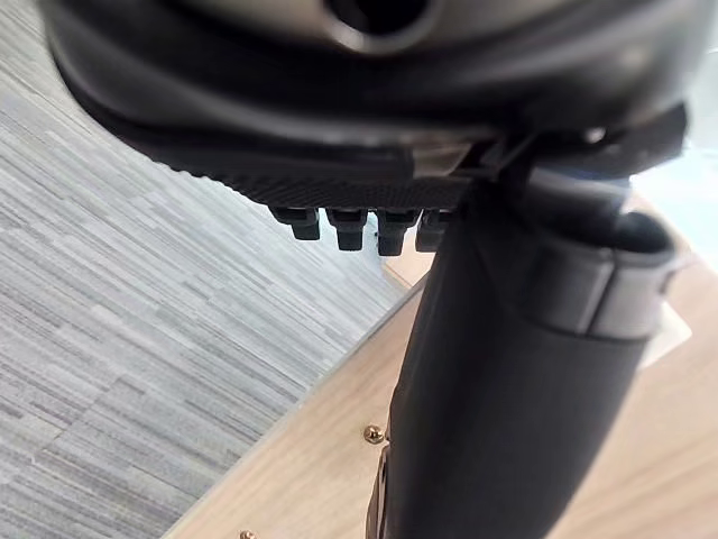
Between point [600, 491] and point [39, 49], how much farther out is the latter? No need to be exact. 1462 millimetres
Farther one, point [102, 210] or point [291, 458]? point [102, 210]
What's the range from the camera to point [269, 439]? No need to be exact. 135 millimetres
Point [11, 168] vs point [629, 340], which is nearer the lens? point [629, 340]
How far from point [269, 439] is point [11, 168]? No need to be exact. 1442 millimetres
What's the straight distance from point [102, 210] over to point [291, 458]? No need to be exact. 1393 millimetres
